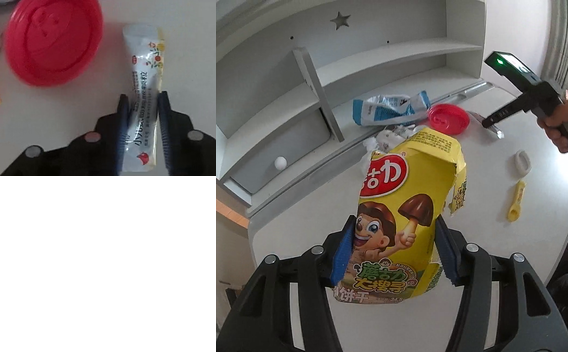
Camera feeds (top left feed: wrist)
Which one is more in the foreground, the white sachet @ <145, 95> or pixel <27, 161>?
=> pixel <27, 161>
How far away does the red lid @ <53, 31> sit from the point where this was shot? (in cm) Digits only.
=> 14.4
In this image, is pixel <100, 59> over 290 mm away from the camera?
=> no
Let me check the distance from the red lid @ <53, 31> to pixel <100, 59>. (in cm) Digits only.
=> 4.3
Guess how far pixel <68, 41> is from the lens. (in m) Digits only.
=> 0.140
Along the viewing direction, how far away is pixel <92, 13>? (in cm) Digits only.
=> 12.9
